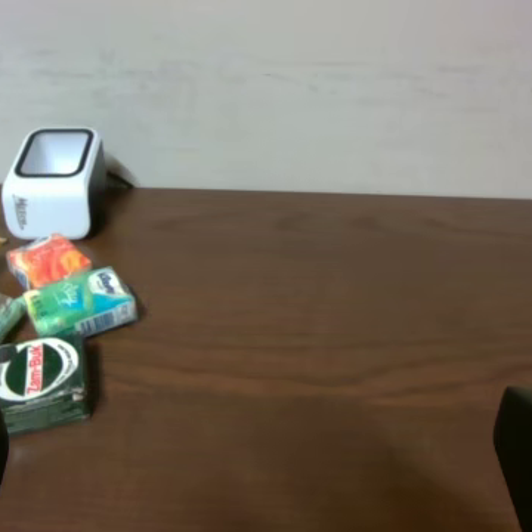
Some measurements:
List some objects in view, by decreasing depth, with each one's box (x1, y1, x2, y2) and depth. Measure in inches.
- white electronic device: [1, 129, 106, 239], 18.6 in
- orange small packet: [7, 233, 92, 290], 15.9 in
- green plastic packet: [24, 267, 137, 337], 14.1 in

